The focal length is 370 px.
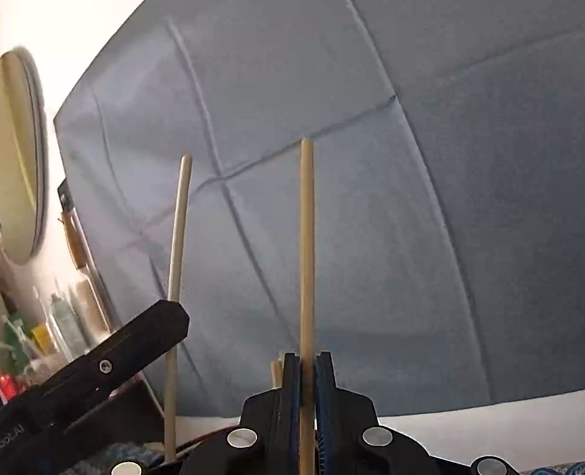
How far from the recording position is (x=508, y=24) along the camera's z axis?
228 millimetres

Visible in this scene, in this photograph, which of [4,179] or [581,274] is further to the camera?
[4,179]

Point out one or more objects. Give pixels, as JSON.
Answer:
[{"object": "darker chopstick", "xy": [307, 245]}]

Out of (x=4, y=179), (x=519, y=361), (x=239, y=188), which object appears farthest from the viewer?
(x=4, y=179)

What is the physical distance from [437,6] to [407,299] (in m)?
0.266

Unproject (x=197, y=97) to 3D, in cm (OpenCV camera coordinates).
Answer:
(-11.0, -16.5, 40.5)

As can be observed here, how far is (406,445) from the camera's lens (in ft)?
0.233

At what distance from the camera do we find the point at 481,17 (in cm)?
23.8

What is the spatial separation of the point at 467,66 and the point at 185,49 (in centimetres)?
31.6

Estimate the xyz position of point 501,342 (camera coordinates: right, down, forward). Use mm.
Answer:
(189, 92, 290)

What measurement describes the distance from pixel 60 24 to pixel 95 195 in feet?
1.252

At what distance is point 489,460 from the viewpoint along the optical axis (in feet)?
0.205

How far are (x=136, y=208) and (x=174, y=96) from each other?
0.581ft

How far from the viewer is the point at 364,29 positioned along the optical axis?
0.293 m

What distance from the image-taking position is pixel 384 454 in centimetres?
6.9

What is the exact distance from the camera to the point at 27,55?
647mm

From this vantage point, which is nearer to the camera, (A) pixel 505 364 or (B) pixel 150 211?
(A) pixel 505 364

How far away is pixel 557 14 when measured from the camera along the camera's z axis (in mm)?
202
